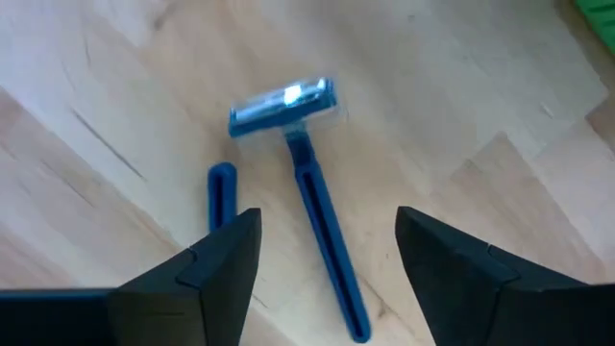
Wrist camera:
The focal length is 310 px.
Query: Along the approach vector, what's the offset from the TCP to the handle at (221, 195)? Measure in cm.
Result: 1.7 cm
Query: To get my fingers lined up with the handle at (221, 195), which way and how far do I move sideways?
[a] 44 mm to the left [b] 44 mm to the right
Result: [a] 44 mm to the left
